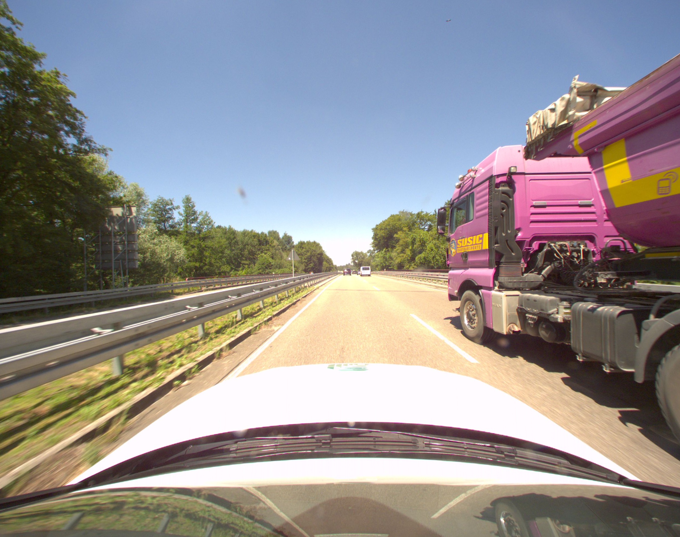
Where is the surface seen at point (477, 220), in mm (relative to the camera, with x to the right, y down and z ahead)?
(2542, -888, 4871)

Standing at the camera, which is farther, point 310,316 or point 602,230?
point 310,316

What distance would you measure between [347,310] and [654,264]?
6985 mm

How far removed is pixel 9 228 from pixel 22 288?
388cm

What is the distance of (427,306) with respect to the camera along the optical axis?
9017 mm

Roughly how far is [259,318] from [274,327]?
701mm

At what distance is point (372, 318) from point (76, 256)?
18664 millimetres

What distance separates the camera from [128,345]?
3225 mm

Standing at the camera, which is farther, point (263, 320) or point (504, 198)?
point (263, 320)

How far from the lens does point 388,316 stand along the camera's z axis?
7.36m

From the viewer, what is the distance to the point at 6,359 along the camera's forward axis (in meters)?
2.13

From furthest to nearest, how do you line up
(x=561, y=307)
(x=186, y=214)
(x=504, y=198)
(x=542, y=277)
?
(x=186, y=214) > (x=504, y=198) > (x=542, y=277) > (x=561, y=307)

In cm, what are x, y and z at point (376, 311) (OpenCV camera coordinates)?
(105, 143, 835)

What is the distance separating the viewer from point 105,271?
2132cm

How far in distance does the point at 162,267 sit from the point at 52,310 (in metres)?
12.3

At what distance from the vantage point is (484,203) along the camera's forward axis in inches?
201

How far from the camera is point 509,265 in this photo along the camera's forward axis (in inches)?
157

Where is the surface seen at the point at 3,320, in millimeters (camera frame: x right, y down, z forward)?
(-14125, 2176, 10516)

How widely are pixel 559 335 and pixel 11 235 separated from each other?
65.9 feet

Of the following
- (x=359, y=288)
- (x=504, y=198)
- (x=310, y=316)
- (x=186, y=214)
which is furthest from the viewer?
(x=186, y=214)

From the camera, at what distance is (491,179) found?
4.47 metres

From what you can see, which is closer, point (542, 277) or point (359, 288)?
point (542, 277)

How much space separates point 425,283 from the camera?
2069cm
